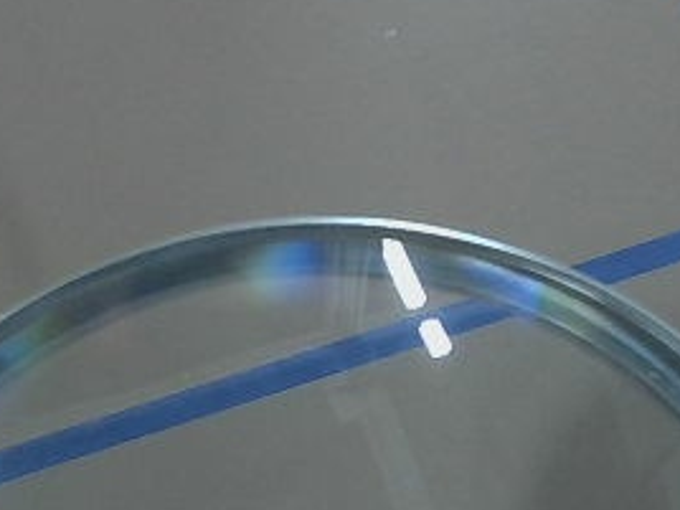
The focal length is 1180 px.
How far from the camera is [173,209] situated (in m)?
0.377

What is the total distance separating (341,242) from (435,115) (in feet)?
0.624

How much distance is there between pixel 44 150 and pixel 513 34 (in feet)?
0.529

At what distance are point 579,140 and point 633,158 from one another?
2.0cm

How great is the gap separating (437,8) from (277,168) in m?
0.077

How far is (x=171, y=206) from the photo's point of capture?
37.7 cm

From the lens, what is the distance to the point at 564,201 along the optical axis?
402 millimetres

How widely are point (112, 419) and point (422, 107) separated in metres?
0.144

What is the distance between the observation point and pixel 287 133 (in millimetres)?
386

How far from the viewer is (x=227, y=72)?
38.4 cm

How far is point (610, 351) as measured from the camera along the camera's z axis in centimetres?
21.8

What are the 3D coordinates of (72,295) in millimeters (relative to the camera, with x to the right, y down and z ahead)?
(-48, 7, 207)

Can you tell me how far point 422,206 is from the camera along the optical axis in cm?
39.3

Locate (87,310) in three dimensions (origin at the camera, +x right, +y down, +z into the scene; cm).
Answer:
(-4.5, 1.0, 20.9)

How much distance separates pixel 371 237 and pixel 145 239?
17.6 centimetres

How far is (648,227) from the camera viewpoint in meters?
0.407

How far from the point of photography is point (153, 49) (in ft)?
1.249

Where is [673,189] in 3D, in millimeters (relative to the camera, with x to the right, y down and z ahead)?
(114, -22, 409)
